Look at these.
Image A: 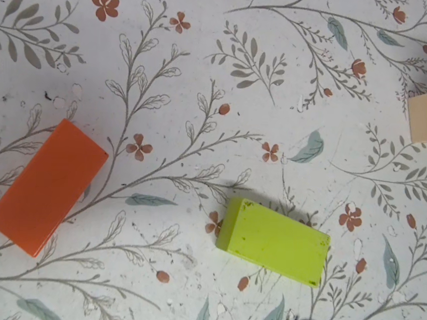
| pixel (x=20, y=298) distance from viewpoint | 16.0 cm |
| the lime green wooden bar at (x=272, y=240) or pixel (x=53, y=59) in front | Pixel (x=53, y=59) |
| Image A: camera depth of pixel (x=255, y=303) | 21.5 cm |
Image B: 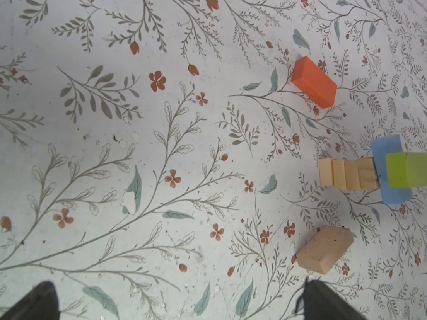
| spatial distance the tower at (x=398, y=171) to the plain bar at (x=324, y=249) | 9.6 cm |
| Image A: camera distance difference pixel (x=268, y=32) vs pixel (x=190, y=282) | 3.1 cm |
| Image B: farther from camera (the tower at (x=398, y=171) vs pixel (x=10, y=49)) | The tower at (x=398, y=171) |
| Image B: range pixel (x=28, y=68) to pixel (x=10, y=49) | 1.6 cm |
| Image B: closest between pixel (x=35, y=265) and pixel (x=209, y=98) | Pixel (x=35, y=265) |
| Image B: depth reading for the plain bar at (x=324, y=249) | 28.5 cm |
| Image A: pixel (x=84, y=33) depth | 18.0 cm |
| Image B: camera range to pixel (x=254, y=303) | 25.8 cm |
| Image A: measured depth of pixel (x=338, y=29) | 25.2 cm |
